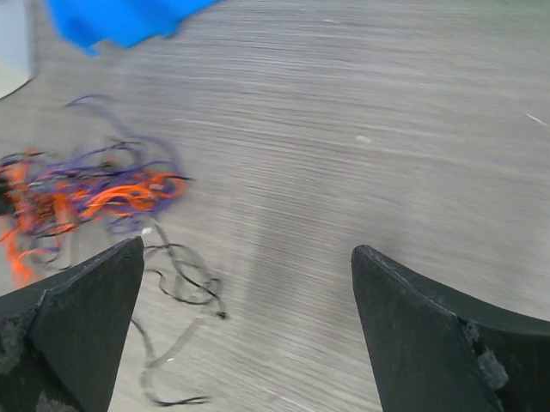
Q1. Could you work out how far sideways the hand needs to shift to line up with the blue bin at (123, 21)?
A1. It comes to 99 mm to the left.

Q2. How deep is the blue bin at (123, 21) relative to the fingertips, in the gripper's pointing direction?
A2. Close to 212 mm.

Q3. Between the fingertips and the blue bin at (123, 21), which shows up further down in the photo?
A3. The fingertips are further down in the photo.

